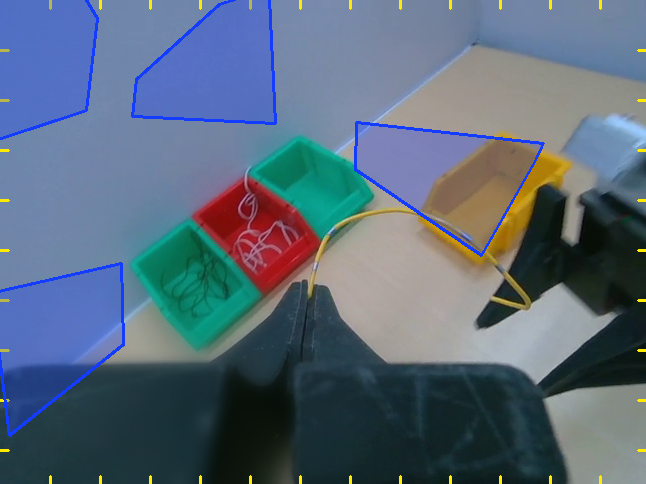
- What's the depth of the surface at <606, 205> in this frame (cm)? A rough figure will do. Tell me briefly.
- The depth is 25 centimetres.
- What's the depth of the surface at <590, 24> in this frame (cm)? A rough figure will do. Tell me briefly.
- Around 72 centimetres.
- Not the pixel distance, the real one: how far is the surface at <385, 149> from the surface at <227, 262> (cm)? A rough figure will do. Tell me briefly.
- Roughly 38 centimetres.
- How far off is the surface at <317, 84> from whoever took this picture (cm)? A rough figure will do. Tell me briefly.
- The camera is 68 centimetres from the surface at <317, 84>.
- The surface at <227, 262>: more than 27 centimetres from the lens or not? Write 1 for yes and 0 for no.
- 1
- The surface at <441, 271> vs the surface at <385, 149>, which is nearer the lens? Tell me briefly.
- Pretty sure it's the surface at <441, 271>.
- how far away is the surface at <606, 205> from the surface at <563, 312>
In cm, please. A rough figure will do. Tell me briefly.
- Somewhere around 29 centimetres.
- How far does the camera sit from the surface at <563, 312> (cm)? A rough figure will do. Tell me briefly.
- I'd estimate 49 centimetres.
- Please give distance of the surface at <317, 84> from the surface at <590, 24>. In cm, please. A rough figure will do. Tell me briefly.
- About 52 centimetres.
